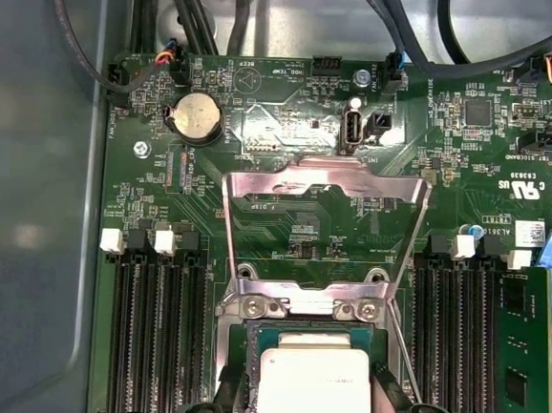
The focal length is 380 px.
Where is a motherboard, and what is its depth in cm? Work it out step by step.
Location: (498, 144)
Endpoints: (116, 239), (539, 254)
Size in the image = sqrt((539 - 116)**2 + (254 - 239)**2) = 423 px
Real size ~ 17.5 cm
Distance = focal length * real size / size in the image = 380 * 17.5 / 423 = 15.7 cm
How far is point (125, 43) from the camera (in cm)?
17.9
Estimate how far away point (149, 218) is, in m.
0.161
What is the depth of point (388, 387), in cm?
12.9
